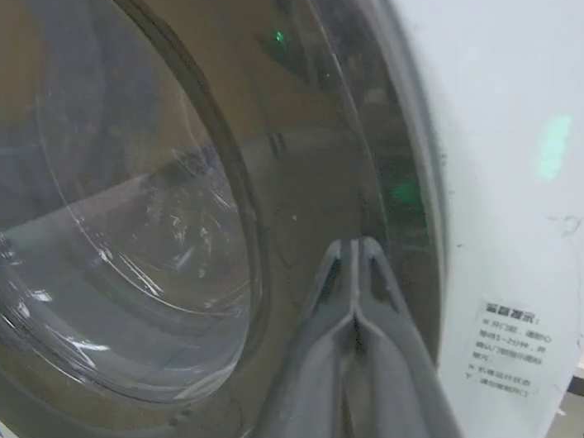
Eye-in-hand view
the spot at pixel [500, 421] depth value	18.4cm
the spot at pixel [499, 130] depth value	13.7cm
the spot at pixel [508, 269] depth value	15.4cm
the spot at pixel [444, 11] depth value	13.3cm
the spot at pixel [534, 319] depth value	15.7cm
the spot at pixel [491, 67] depth value	13.2cm
viewer distance to the spot at pixel [435, 14]	13.4cm
Distance (the spot at pixel [499, 130], the spot at pixel [508, 269])	5.7cm
